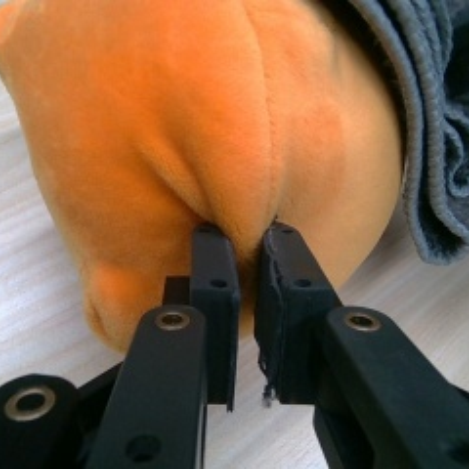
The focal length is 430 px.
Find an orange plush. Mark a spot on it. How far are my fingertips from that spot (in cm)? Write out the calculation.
Where the fingertips would meet: pixel (241, 262), depth ≈ 11.4 cm
Orange plush: pixel (206, 108), depth ≈ 9.2 cm
Ahead = object depth - fingertip depth = 9.2 - 11.4 = -2.2 cm
Right of the fingertips ≈ -0.9 cm
Down from the fingertips ≈ -3.5 cm
Straight-line distance = √(ahead² + right² + down²) = √((-2.2)² + (-0.9)² + (-3.5)²) = 4.2 cm
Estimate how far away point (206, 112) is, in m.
0.093
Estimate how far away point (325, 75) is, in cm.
11.1
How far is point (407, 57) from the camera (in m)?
0.117
